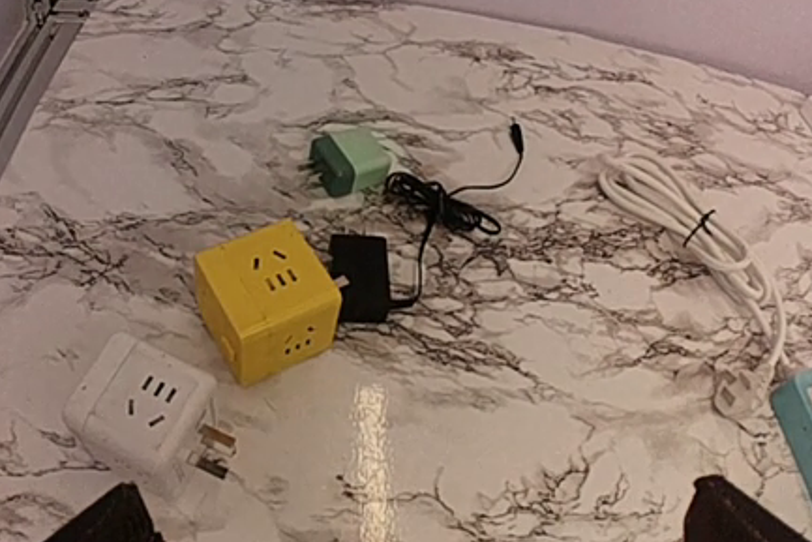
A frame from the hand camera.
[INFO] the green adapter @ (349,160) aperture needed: 1.9 in
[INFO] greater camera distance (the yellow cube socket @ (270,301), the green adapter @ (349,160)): the green adapter
